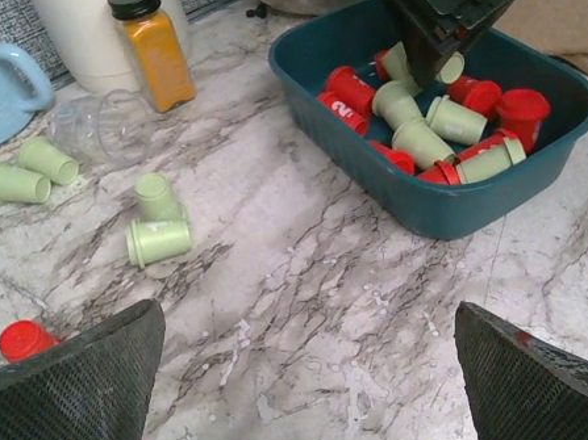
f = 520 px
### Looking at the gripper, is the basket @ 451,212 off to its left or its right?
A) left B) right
B

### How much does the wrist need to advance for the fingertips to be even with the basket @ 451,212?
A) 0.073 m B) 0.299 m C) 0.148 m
C

